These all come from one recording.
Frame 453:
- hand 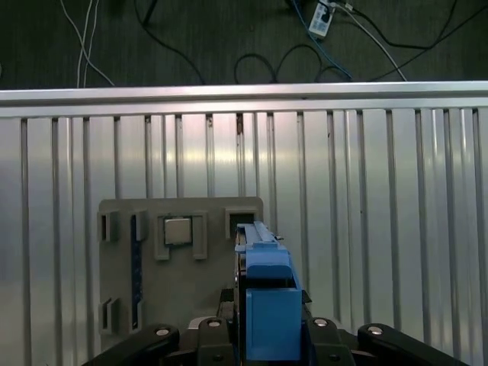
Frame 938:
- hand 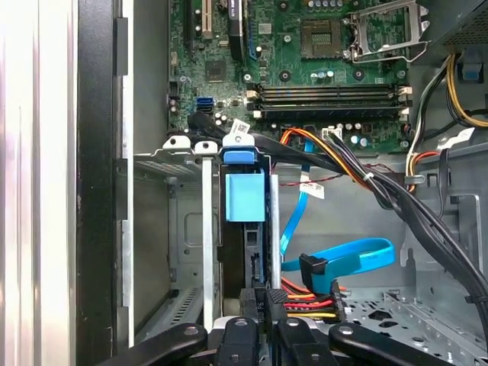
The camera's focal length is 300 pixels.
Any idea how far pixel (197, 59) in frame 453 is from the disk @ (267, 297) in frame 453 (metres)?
1.276 m
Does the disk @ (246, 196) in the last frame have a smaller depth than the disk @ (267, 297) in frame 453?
Nope
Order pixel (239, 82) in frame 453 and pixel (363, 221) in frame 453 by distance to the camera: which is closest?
Pixel (363, 221) in frame 453
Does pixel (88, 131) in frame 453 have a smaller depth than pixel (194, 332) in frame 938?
Nope
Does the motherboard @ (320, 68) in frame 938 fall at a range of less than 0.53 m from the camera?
Yep
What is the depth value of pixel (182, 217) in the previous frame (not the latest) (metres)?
0.379 m
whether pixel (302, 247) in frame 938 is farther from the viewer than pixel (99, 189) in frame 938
Yep
